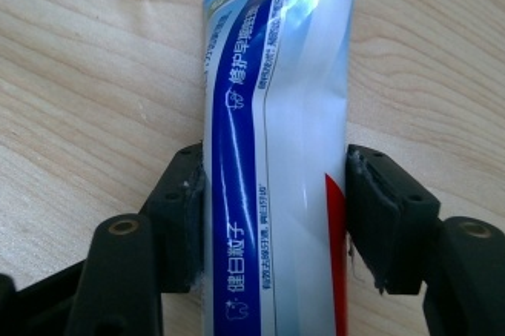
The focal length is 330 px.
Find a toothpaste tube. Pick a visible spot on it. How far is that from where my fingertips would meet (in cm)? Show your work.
Where the fingertips would meet: pixel (277, 178), depth ≈ 11.2 cm
Toothpaste tube: pixel (275, 16), depth ≈ 8.2 cm
Forward = object depth − fingertip depth = 8.2 − 11.2 = -3.0 cm
Right of the fingertips ≈ -0.3 cm
Down from the fingertips ≈ -4.2 cm
Distance = √(forward² + right² + down²) = √((-3.0)² + (-0.3)² + (-4.2)²) = 5.2 cm
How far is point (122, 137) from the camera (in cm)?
10.9
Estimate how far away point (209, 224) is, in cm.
7.0
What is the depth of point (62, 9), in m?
0.111
